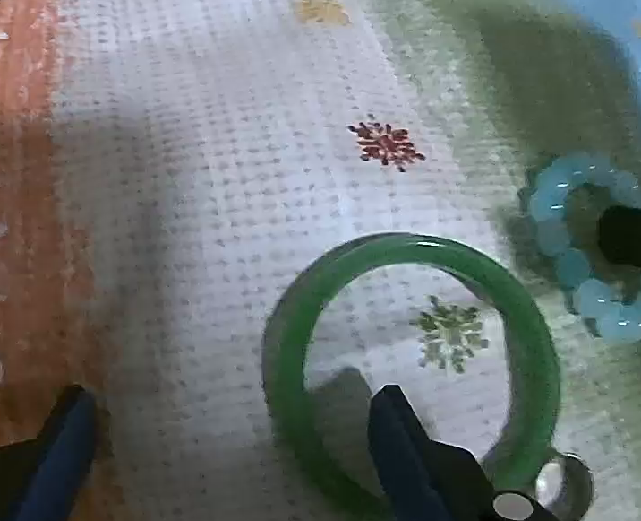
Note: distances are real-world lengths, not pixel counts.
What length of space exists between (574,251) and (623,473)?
2.70 inches

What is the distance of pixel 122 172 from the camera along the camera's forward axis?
0.135 metres

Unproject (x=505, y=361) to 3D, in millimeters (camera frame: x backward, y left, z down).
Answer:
(-140, -50, 27)

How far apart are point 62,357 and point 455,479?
0.086m

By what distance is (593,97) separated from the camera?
0.672 feet

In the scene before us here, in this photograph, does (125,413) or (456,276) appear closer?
(125,413)

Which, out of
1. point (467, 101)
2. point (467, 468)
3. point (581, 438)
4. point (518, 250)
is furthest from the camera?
point (467, 101)

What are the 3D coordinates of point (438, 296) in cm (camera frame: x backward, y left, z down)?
(-14.3, -3.1, 0.9)

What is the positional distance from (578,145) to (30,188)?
18.4cm

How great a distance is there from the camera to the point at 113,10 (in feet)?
0.527

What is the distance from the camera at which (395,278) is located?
143mm

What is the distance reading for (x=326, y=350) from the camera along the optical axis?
0.129 meters

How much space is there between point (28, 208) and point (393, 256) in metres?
0.096

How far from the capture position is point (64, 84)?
143mm

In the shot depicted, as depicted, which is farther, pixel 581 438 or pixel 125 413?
pixel 581 438

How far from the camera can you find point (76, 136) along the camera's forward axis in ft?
0.448

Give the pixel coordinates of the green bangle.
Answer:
[409,375]

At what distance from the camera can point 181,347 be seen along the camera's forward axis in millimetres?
121

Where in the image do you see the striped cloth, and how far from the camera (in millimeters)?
(169, 47), 158 millimeters
